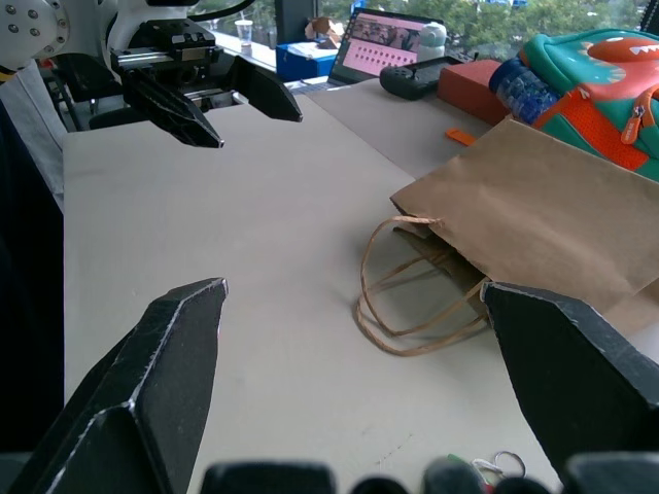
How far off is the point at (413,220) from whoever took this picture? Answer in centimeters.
34.0 centimeters.
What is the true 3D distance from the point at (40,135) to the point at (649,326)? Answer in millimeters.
1014 millimeters.
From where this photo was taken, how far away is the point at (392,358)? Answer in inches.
11.8 inches.
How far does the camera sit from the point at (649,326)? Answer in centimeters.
31.2 centimeters.
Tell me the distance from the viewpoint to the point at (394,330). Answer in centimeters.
31.8 centimeters.
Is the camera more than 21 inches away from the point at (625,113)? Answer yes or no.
No.
